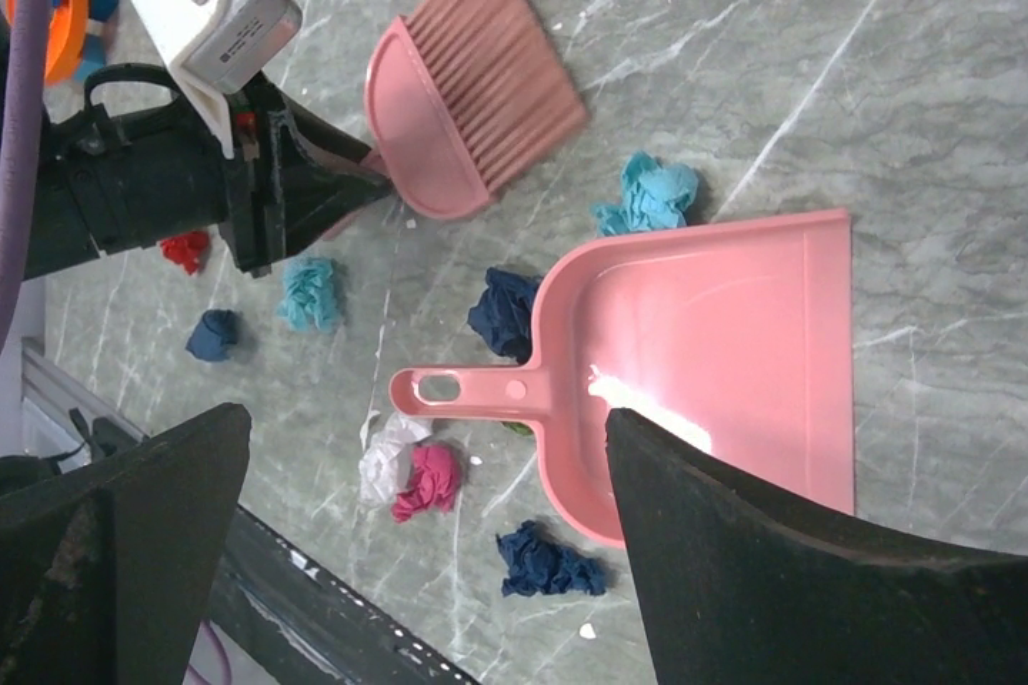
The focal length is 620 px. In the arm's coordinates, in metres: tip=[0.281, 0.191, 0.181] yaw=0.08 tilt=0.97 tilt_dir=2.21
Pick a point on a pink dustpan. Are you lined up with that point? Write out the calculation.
Pink dustpan: at (691, 317)
Spot straight below the gripper: (666, 350)
Offset right in the image ≈ 0.010 m
Offset up in the image ≈ 0.016 m
Image right, in the arm's axes = (cos(yaw), sin(yaw)) = (cos(0.08), sin(0.08)) = (0.997, 0.080)
Image up, in the arm's axes = (-sin(yaw), cos(yaw)) = (-0.080, 0.997)
Move = offset right * image right + offset up * image up = 0.010 * (0.997, 0.080) + 0.016 * (-0.080, 0.997) = (0.009, 0.017) m
Target = tip + move = (0.281, 0.191) + (0.009, 0.017) = (0.290, 0.208) m
Distance to move = sqrt(0.009^2 + 0.017^2) = 0.019 m
Lined up (within 0.02 m)? 0.019 < 0.02, so yes
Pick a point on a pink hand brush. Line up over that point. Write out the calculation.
Pink hand brush: at (473, 99)
Spot straight below the gripper: (666, 350)
Offset right in the image ≈ -0.102 m
Offset up in the image ≈ 0.128 m
Image right, in the arm's axes = (cos(yaw), sin(yaw)) = (cos(0.08), sin(0.08)) = (0.997, 0.080)
Image up, in the arm's axes = (-sin(yaw), cos(yaw)) = (-0.080, 0.997)
Move = offset right * image right + offset up * image up = -0.102 * (0.997, 0.080) + 0.128 * (-0.080, 0.997) = (-0.112, 0.119) m
Target = tip + move = (0.281, 0.191) + (-0.112, 0.119) = (0.169, 0.310) m
Distance to move = sqrt((-0.112)^2 + 0.119^2) = 0.163 m
Lined up before moving (within 0.02 m)? 0.163 >= 0.02, so no
